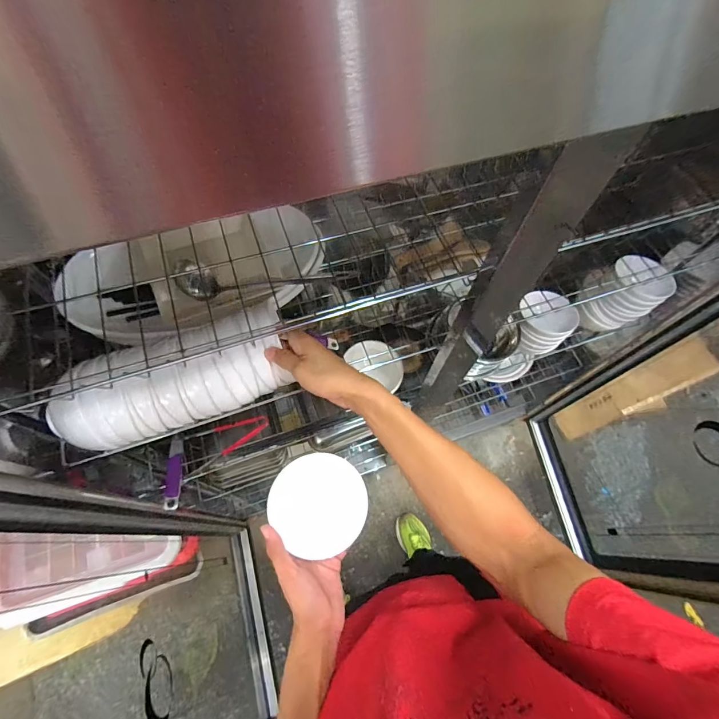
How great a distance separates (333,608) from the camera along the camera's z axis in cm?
43.4

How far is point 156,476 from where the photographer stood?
73.6 centimetres

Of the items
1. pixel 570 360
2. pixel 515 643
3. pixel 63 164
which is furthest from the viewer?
pixel 570 360

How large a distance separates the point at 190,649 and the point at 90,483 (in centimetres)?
91.3

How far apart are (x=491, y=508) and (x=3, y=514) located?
503 mm

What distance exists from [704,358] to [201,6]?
212.5cm

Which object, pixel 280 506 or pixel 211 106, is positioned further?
pixel 211 106

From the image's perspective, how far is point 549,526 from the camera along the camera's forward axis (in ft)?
4.552

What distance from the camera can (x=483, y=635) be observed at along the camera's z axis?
1.218 ft

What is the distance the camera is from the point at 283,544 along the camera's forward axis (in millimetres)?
431

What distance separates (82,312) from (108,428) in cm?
20.0

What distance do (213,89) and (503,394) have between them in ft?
3.879

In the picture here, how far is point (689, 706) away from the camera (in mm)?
216

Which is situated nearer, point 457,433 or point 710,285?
point 710,285

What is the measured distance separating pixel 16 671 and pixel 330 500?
105.0cm

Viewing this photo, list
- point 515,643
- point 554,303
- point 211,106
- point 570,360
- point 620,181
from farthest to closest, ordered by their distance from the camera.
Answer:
point 570,360
point 620,181
point 554,303
point 211,106
point 515,643

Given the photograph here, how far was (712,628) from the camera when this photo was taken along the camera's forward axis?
1.379 meters

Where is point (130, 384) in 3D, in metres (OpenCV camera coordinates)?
(-0.269, 0.029, 0.443)

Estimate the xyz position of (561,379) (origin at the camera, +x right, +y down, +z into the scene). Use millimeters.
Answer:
(684, 69, 1278)

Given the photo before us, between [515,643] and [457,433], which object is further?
[457,433]

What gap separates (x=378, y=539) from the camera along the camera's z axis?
1.375 meters

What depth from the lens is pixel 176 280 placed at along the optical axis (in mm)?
545

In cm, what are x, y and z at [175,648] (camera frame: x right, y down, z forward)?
(-59.6, 93.5, 122.0)
